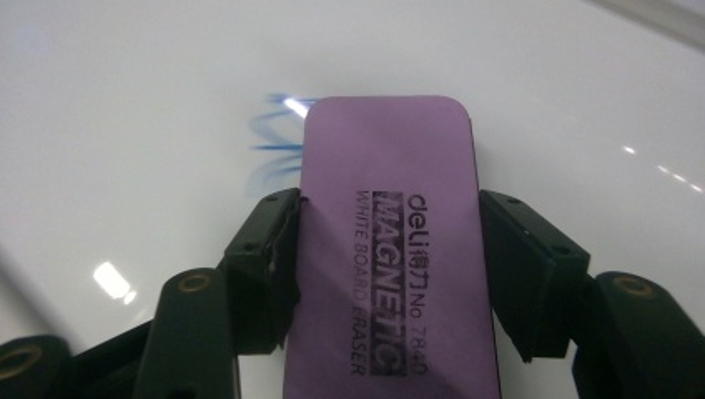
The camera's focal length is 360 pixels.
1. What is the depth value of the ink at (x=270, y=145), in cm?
14.0
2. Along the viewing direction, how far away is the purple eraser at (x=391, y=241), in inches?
3.4
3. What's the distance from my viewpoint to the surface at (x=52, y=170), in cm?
14.2
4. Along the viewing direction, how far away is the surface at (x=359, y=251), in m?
0.086
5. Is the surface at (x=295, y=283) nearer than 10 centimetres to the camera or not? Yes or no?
yes
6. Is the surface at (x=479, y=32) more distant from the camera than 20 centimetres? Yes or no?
no
